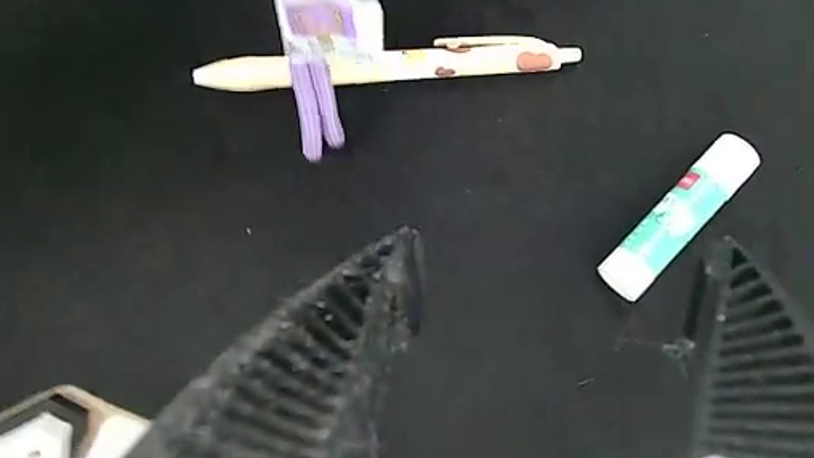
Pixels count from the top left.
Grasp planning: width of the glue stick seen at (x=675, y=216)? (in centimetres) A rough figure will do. 2
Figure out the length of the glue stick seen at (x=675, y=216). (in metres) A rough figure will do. 0.09
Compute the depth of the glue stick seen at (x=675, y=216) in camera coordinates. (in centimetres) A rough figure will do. 31
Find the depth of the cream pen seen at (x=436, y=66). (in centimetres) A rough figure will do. 28
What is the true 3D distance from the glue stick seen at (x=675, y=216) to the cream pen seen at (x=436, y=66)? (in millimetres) 120
